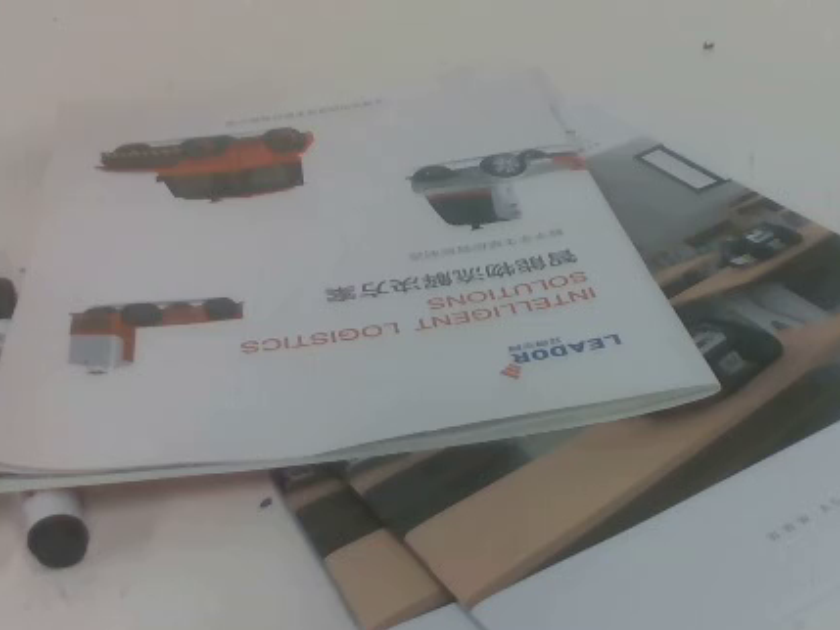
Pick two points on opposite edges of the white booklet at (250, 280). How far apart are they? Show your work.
True size ≈ 22.4 cm
Edges: (20, 302), (630, 246)
Size in the image = sqrt((630 - 20)^2 + (302 - 246)^2) = 613 px
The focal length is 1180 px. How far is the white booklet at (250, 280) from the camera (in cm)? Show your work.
Depth = focal length * true size / size in the image = 1180 * 22.4 / 613 = 43.1 cm
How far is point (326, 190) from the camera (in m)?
0.497
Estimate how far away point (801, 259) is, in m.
0.440
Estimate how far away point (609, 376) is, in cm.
38.4
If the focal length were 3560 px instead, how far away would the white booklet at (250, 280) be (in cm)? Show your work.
Depth = focal length * true size / size in the image = 3560 * 22.4 / 613 = 130.1 cm
